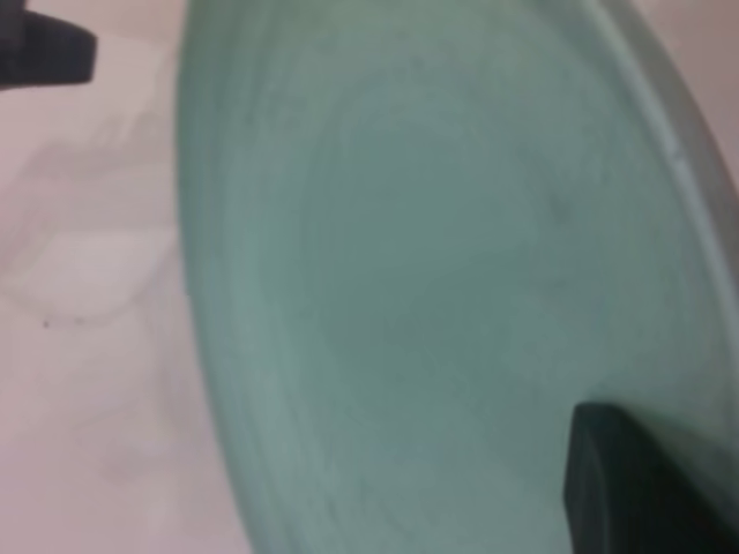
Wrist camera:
Now determine: the surface at x=157, y=418 or the surface at x=40, y=356, which is farther from the camera?
the surface at x=40, y=356
I'm checking: the surface at x=179, y=324 further than 35 in from the camera? (Y/N)
N
Estimate depth: the surface at x=68, y=118. In inches, please.
19 in
Can you tell how far the surface at x=82, y=404 is from the camera? In inches, please.
16 in
